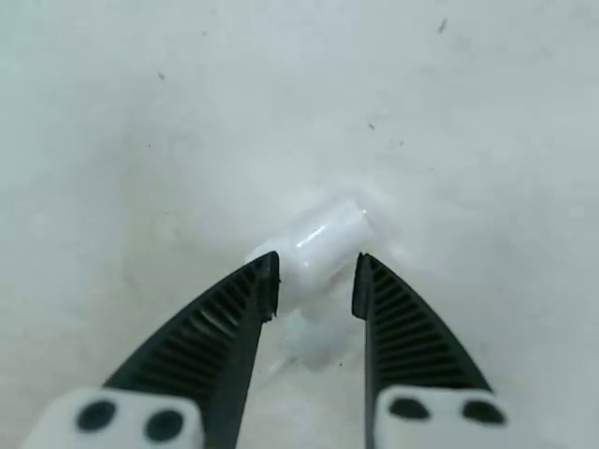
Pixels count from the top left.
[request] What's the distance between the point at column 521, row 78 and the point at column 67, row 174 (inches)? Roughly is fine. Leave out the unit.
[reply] 6
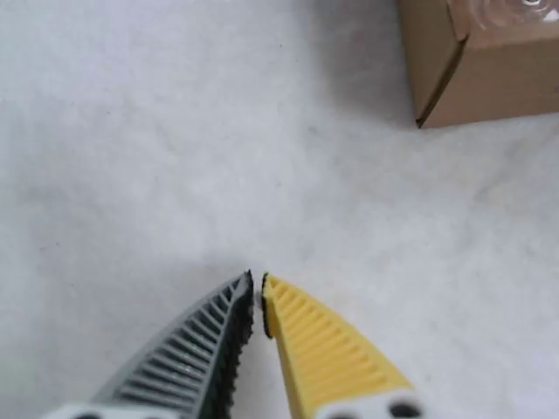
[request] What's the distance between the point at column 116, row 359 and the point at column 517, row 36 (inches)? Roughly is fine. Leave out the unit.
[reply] 7
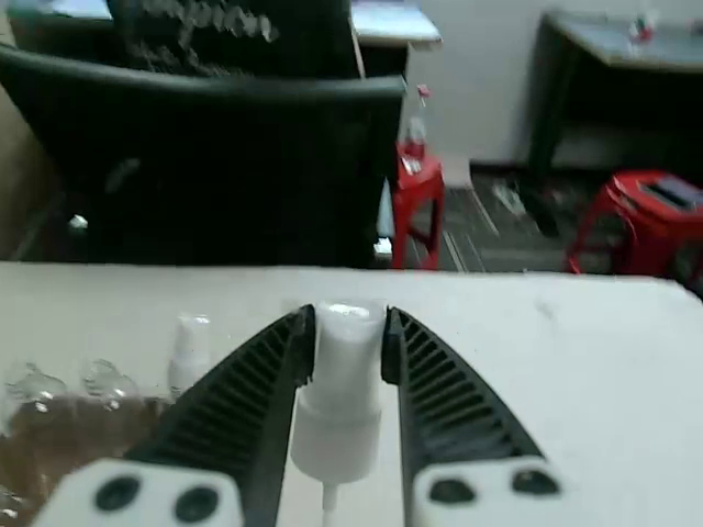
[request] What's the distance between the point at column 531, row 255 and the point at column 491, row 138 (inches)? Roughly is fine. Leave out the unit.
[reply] 26
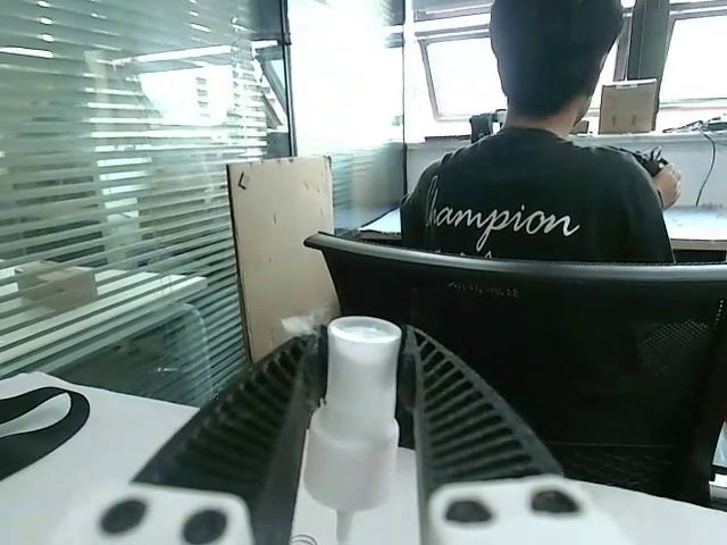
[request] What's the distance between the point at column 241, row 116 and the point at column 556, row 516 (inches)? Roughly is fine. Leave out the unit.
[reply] 61
